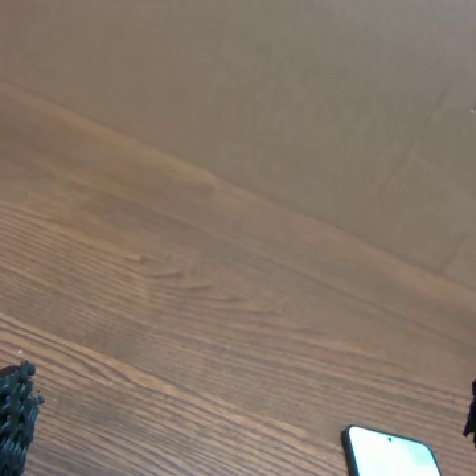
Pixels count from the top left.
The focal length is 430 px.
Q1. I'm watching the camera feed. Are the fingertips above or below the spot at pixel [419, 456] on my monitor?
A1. above

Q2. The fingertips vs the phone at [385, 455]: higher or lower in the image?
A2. higher

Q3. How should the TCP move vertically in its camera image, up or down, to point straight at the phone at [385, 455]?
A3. down

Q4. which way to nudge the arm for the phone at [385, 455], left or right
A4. right

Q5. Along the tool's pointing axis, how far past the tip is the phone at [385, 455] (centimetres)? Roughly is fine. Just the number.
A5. 14

